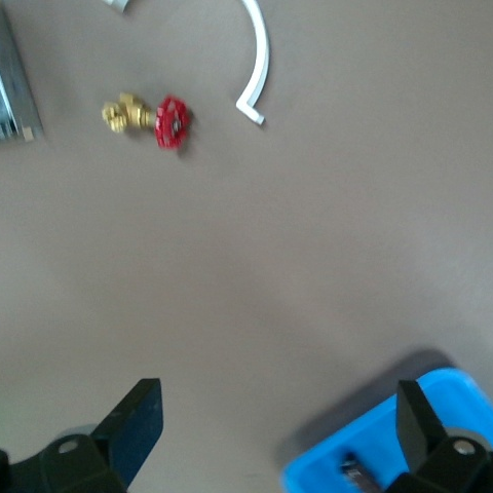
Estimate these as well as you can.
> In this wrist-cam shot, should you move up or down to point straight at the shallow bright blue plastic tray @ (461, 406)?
down
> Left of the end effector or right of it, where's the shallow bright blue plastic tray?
right
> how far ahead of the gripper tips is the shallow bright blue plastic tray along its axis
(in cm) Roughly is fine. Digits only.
31
